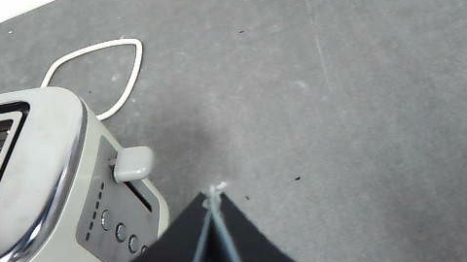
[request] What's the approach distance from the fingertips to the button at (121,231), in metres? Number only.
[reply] 0.153
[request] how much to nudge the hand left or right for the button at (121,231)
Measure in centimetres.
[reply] left by 7.1
